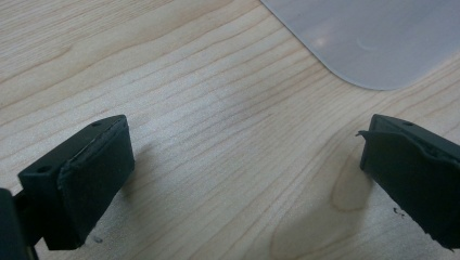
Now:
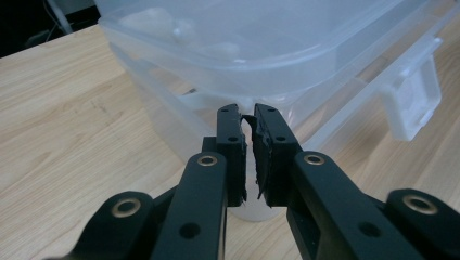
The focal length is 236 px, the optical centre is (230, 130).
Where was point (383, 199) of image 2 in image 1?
out of view
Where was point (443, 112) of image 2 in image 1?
out of view
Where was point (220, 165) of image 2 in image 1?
on the gripper
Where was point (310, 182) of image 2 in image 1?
on the gripper
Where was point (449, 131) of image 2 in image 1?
out of view
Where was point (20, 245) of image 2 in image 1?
out of view
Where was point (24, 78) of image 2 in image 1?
out of view
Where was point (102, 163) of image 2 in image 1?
out of view
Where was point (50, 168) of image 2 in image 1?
out of view
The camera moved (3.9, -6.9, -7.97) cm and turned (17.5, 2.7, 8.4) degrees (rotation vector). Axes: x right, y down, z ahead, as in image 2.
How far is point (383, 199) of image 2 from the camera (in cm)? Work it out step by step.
Same point in image 1: out of view, so can't triangulate
Depth by eye ≈ 20.3 cm
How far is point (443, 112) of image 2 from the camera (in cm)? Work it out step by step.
Same point in image 1: out of view, so can't triangulate
Depth by eye ≈ 26.7 cm
